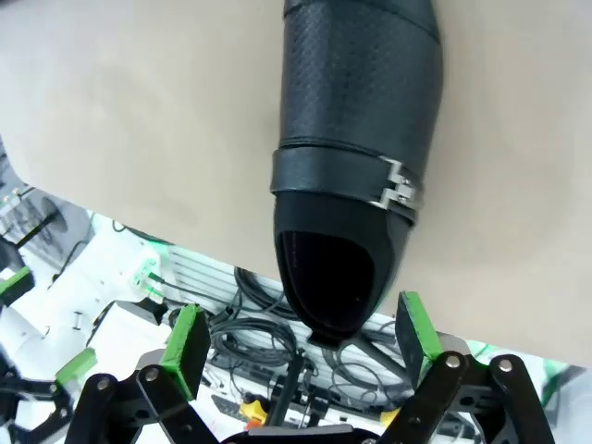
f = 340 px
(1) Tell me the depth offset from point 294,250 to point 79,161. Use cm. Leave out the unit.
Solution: 14.8
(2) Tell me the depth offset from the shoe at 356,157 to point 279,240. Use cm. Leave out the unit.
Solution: 4.3
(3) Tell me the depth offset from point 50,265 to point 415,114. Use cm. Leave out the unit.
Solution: -295.4
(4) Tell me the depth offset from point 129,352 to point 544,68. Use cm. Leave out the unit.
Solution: -199.5
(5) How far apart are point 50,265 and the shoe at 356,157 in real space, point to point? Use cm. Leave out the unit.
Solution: 413.7
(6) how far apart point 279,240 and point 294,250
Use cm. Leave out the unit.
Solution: 1.5
